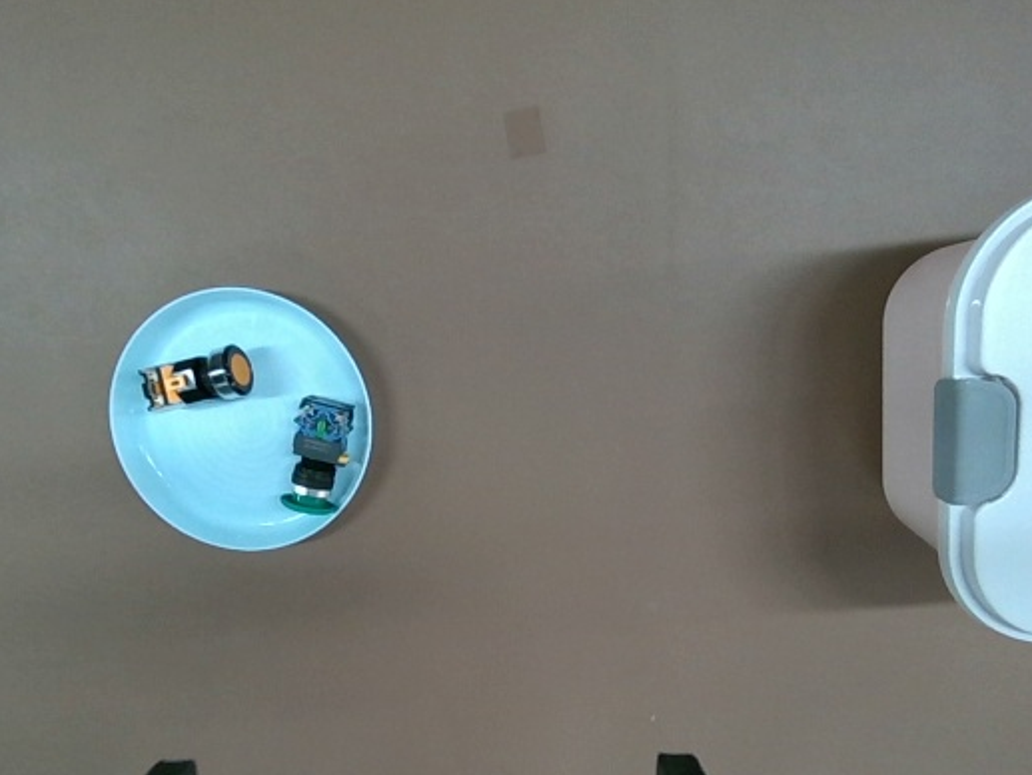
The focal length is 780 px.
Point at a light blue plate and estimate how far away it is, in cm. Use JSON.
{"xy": [210, 462], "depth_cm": 56.3}
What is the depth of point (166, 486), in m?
0.57
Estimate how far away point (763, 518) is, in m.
0.56
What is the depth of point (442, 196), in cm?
51.7
